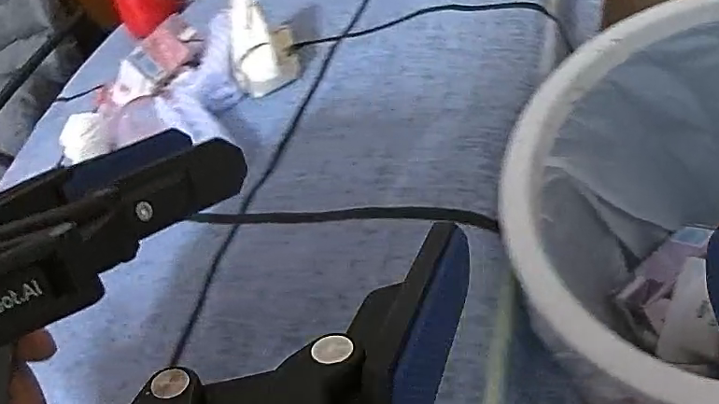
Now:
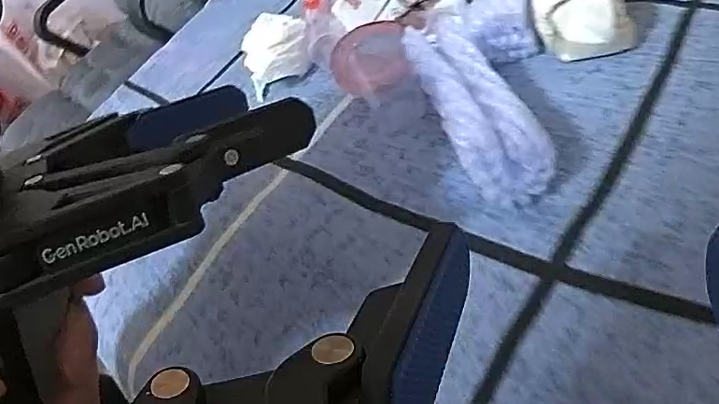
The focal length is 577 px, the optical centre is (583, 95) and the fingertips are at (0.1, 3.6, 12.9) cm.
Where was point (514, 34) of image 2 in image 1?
[225, 87]
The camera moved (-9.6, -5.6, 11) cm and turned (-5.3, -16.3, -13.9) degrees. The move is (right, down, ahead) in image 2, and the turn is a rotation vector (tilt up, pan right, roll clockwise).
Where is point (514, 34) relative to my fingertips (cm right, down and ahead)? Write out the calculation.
Match in image 1: (225, 87)
Lens distortion: too large to triangulate
Depth ≈ 27.8 cm
Right of the camera = (x - centre x) * depth / focal length = (514 - 583) * 27.8 / 577 = -3.3 cm
Down from the camera = (y - centre y) * depth / focal length = (34 - 95) * 27.8 / 577 = -2.9 cm
From the fingertips = (right, down, depth) - fingertips = (-3.3, -2.9, 27.8) - (0.1, 3.6, 12.9) = (-3.4, -6.5, 14.9) cm
Would closing now pinch that exact spot? no
